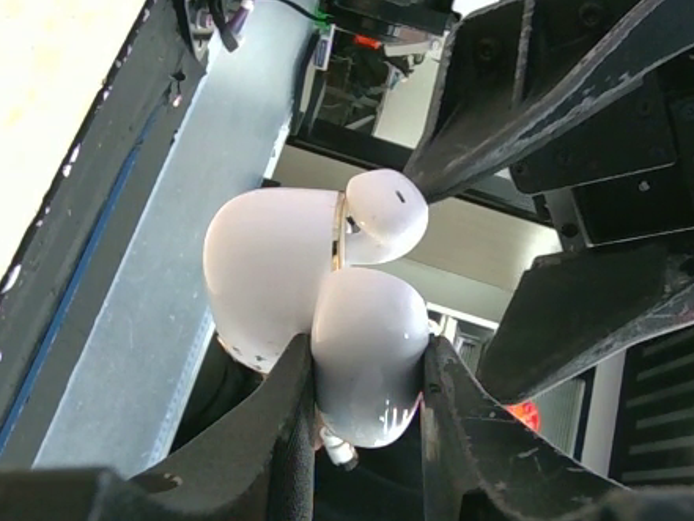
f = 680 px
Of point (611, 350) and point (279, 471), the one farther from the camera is point (611, 350).
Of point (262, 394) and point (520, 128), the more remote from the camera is point (520, 128).
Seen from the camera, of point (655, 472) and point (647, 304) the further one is point (655, 472).
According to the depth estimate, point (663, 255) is 187 mm from the camera.
